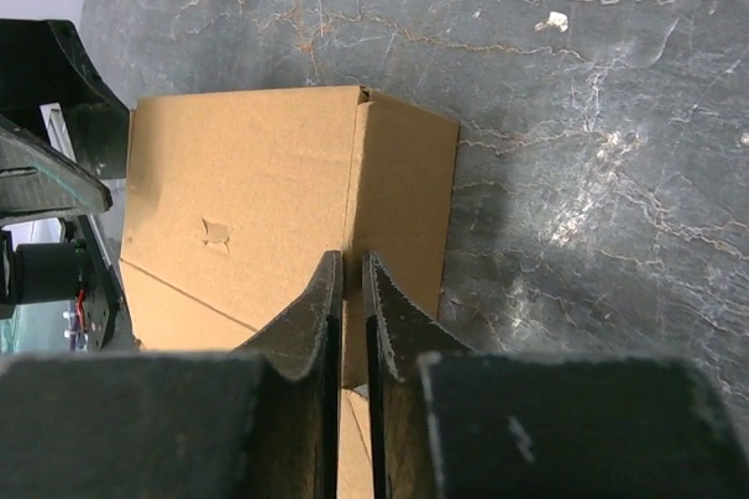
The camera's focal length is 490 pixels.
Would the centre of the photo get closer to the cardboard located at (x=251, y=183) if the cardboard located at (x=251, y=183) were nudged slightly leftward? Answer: no
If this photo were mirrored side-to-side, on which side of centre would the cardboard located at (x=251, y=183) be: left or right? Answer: right
